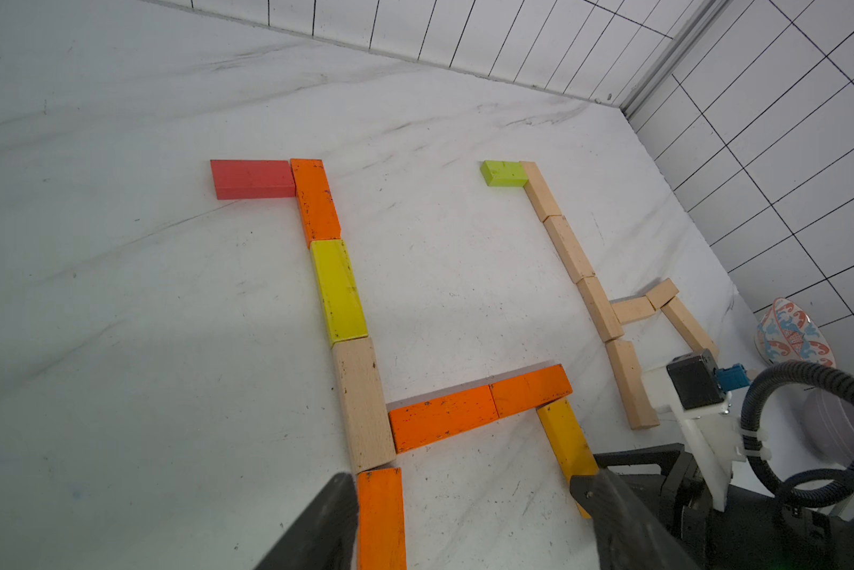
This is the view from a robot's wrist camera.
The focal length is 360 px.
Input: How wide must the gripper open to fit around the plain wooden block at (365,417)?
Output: 3.1 cm
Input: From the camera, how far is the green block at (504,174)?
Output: 46.5 cm
